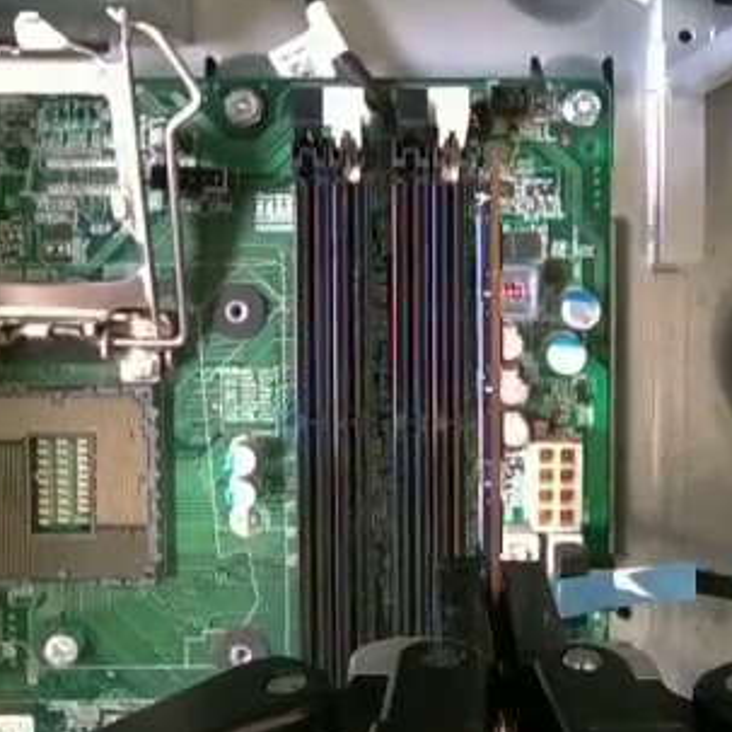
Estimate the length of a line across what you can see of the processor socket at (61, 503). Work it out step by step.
Actual span ≈ 4.0 cm
Opposite edges: (61, 392), (61, 578)
Span in pixels = 578 - 392 = 186 px
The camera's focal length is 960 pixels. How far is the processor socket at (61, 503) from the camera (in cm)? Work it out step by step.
Distance from the camera = focal length * actual span / span in pixels = 960 * 4.0 / 186 = 20.6 cm
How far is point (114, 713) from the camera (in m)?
0.207
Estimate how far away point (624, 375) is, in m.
0.218
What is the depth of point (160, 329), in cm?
19.9
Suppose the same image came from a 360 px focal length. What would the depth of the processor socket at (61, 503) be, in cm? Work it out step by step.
Distance from the camera = focal length * actual span / span in pixels = 360 * 4.0 / 186 = 7.7 cm
